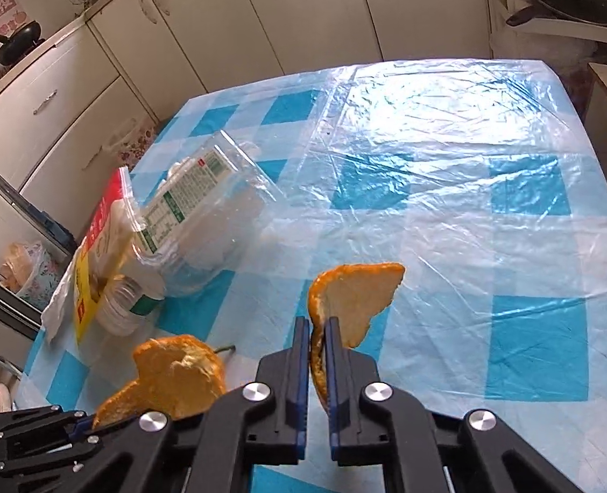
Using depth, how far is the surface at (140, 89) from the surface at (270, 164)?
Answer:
1412 mm
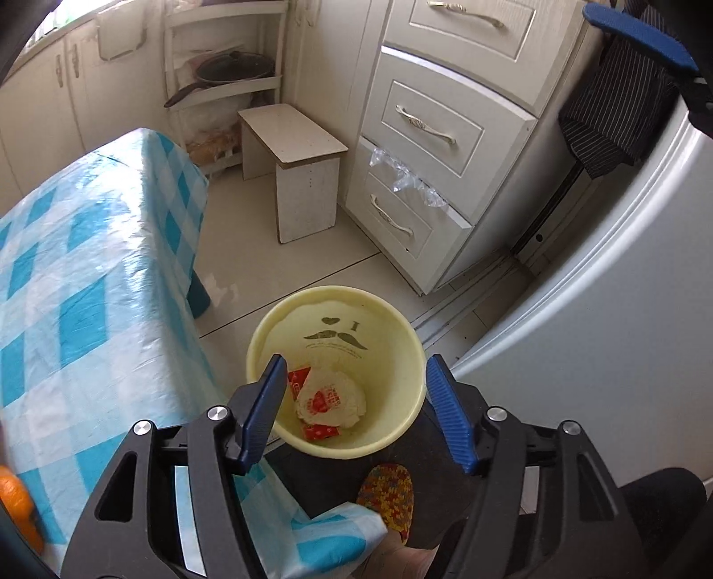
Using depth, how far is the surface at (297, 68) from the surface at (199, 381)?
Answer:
842 mm
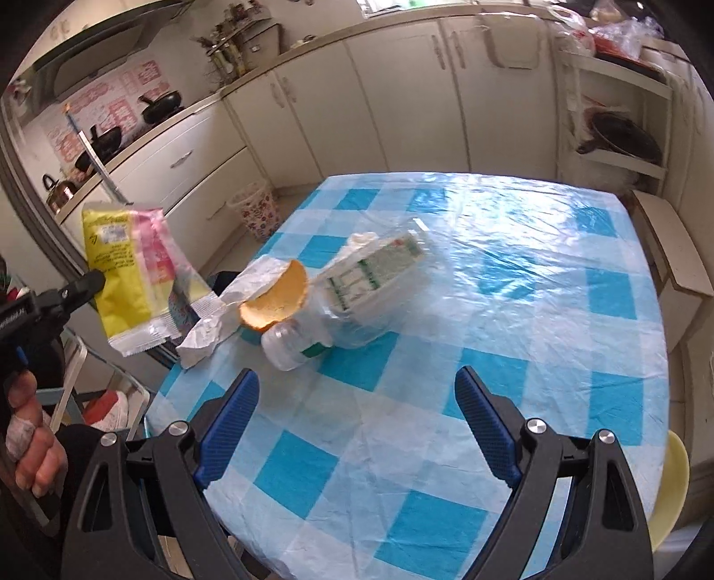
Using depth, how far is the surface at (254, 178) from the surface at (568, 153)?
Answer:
1495 mm
